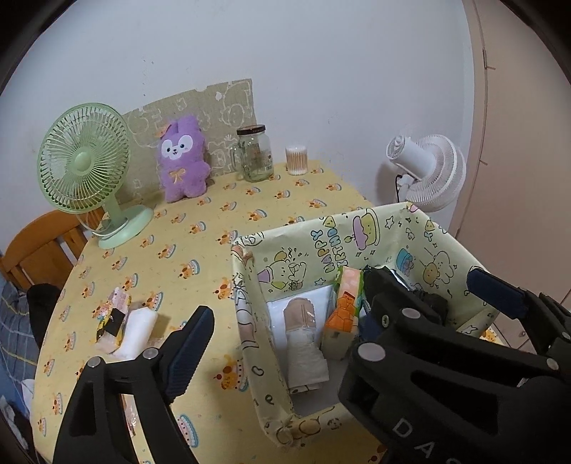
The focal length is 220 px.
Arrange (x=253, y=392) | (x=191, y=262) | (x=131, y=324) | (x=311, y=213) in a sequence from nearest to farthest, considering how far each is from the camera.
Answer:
(x=253, y=392) < (x=131, y=324) < (x=191, y=262) < (x=311, y=213)

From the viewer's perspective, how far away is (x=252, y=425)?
14.4 cm

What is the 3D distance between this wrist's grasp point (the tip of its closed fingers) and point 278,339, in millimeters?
89

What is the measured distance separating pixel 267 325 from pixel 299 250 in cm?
7.4

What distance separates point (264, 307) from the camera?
0.670 ft

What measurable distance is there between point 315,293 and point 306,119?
1.822ft

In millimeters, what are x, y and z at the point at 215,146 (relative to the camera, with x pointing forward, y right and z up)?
(555, -209, 294)

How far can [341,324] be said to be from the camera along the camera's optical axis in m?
0.152

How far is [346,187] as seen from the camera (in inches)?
18.35

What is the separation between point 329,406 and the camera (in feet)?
0.497

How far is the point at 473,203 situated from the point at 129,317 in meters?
1.357

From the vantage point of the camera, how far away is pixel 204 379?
0.181m

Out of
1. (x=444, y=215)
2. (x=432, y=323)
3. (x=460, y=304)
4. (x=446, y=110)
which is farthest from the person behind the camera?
(x=444, y=215)

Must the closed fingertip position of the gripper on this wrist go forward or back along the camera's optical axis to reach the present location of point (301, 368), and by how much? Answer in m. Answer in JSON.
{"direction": "forward", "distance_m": 0.027}

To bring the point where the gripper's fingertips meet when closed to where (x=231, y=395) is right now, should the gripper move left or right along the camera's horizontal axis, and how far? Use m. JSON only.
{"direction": "left", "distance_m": 0.052}

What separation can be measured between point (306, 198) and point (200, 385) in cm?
37.5

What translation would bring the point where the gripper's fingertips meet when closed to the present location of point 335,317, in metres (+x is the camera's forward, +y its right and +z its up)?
(0.025, 0.036, -0.015)

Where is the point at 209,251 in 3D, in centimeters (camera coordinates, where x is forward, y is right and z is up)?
(33.7, -12.5, -0.3)

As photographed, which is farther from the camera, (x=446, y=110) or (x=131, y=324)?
(x=446, y=110)

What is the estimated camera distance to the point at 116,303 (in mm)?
188

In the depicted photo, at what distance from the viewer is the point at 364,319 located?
0.535 feet

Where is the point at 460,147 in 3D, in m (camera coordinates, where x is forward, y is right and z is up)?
(0.768, 0.881, 0.523)

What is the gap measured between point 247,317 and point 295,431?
0.071 m

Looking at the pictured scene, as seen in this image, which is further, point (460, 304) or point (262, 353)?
point (460, 304)

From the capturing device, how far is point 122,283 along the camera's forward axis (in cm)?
29.3

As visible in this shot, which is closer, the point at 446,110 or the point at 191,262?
the point at 191,262

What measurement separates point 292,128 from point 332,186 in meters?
0.258
